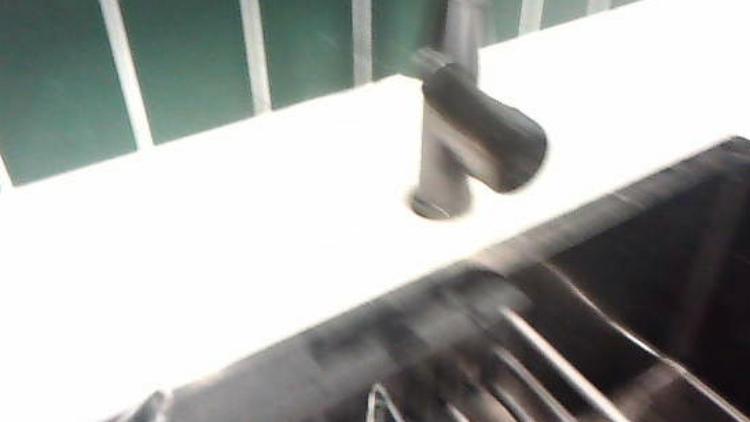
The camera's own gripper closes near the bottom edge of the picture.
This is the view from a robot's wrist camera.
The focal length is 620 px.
| end effector to the faucet at 480,138 axial (meters) | 0.230 |
| sideways move to the faucet at 480,138 (meters; positive means right) | 0.086 |
